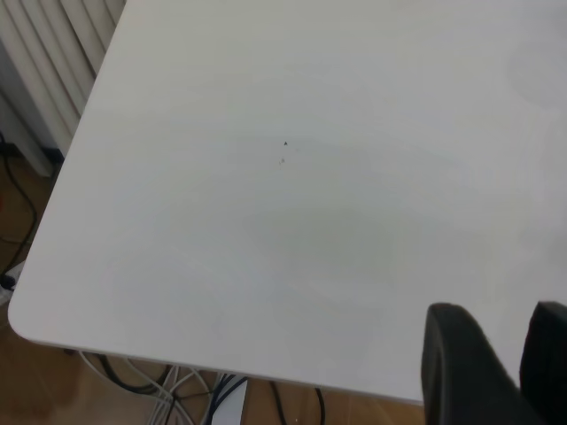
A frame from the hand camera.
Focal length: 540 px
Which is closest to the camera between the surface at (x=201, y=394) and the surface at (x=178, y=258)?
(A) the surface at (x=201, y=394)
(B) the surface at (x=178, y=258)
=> (B)
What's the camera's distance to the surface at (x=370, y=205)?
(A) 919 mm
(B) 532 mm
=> (B)
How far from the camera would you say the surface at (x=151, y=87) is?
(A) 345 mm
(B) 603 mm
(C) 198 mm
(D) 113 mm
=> (B)
